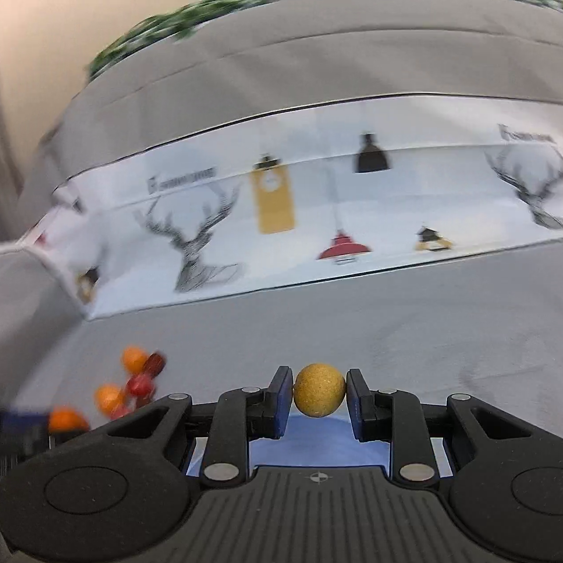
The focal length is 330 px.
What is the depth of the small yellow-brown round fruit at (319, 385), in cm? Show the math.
True size ≈ 2.3 cm
Opposite edges: (319, 362), (319, 417)
Size in pixels = 417 − 362 = 55 px
Distance = focal length × true size ÷ size in pixels = 330 × 2.3 ÷ 55 = 13.8 cm
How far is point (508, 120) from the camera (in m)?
0.441
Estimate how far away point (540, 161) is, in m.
0.459
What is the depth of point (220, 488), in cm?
5.3
